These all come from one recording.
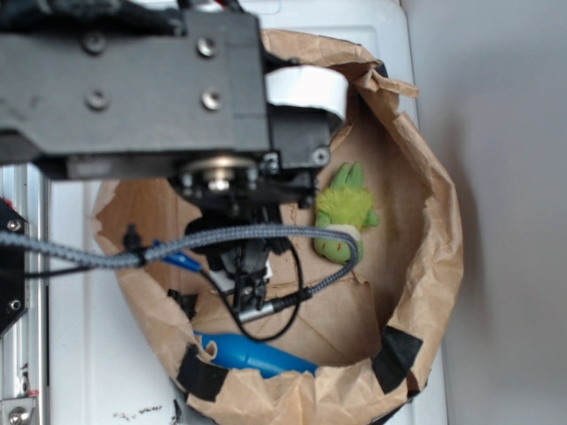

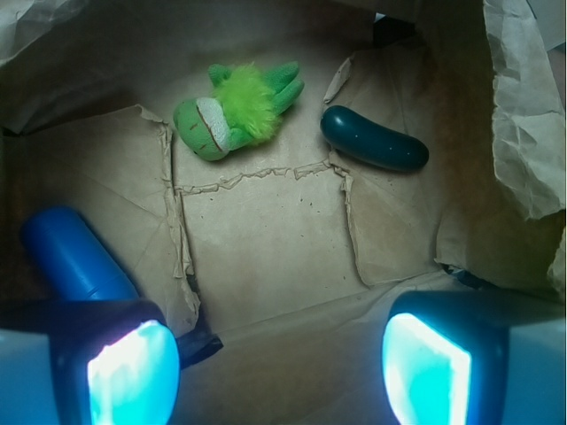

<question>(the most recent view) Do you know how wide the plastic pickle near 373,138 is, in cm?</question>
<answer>It measures about 2.2 cm.</answer>
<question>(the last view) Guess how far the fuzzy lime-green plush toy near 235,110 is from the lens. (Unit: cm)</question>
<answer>Close to 15.5 cm.</answer>
